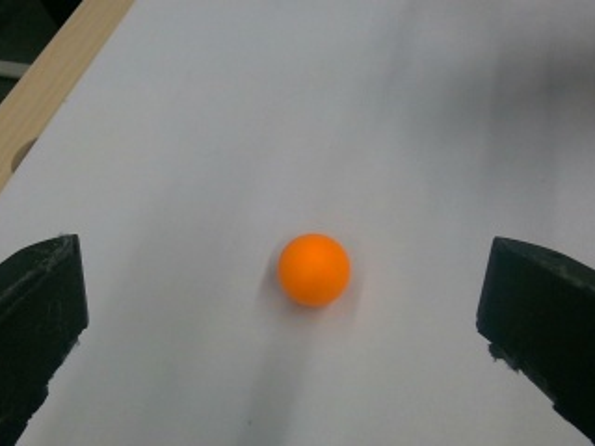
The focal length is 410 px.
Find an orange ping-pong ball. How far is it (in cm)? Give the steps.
Pixel: (313, 261)
Endpoints: (277, 270), (348, 270)
Apparent size = 348 − 277 = 71 px
Actual size ≈ 3.8 cm
Depth = focal length × actual size / apparent size = 410 × 3.8 / 71 = 21.9 cm
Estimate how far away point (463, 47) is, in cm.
32.0
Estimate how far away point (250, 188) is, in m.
0.288
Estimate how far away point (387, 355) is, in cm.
22.0
